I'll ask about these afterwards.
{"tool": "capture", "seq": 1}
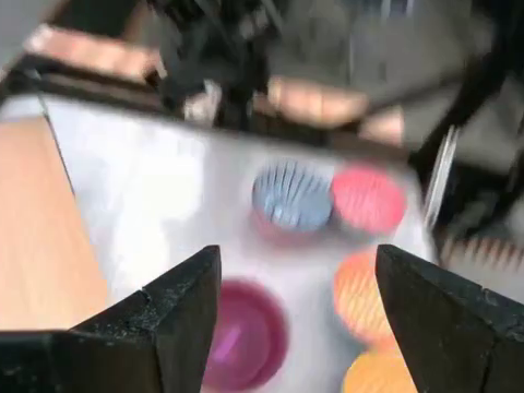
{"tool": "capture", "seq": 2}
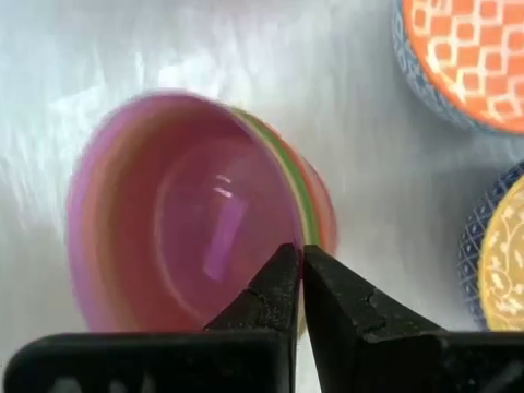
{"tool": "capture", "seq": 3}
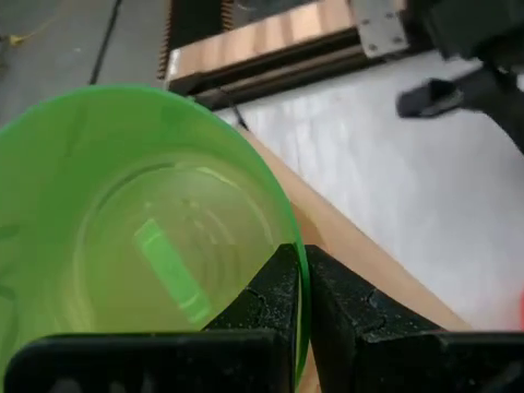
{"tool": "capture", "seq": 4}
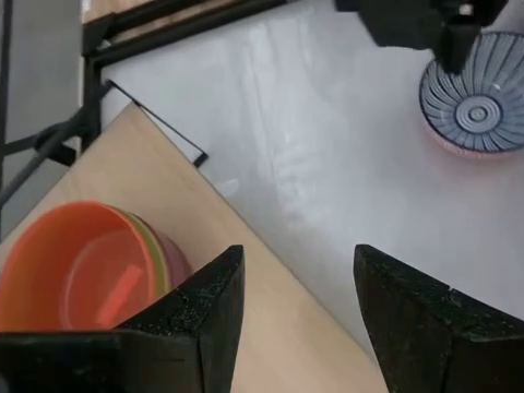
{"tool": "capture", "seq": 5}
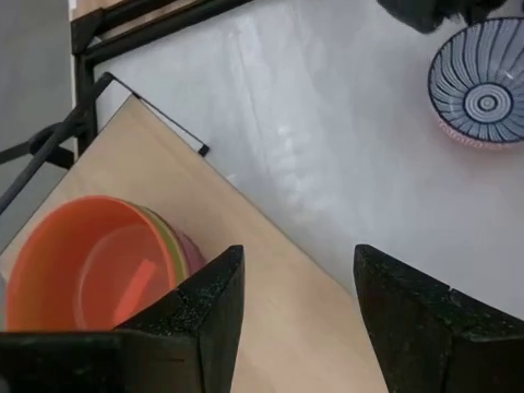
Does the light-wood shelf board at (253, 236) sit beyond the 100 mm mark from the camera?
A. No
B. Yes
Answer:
B
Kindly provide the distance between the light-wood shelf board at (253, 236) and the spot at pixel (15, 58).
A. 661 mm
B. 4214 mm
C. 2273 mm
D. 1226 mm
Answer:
C
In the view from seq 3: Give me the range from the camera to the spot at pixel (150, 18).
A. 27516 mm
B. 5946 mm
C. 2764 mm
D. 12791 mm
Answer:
C
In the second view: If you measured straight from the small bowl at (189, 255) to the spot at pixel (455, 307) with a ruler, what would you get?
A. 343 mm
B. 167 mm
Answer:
B
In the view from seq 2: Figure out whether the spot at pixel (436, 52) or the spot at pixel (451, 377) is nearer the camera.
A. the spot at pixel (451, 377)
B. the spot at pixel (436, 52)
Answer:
A
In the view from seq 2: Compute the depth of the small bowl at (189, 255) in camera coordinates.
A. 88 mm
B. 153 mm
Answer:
B
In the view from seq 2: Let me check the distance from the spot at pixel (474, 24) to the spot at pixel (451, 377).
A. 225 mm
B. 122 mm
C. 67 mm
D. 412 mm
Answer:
A
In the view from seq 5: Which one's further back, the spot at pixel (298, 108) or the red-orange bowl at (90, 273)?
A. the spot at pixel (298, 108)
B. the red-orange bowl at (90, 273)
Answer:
A
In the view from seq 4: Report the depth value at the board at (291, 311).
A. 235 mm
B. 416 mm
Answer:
A
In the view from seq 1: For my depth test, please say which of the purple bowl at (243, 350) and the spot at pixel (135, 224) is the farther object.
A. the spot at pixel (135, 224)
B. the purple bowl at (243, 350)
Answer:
A
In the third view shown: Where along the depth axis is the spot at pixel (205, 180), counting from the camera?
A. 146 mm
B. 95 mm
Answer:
A
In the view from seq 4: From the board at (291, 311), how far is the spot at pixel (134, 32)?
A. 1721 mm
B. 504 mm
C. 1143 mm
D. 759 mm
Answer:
B
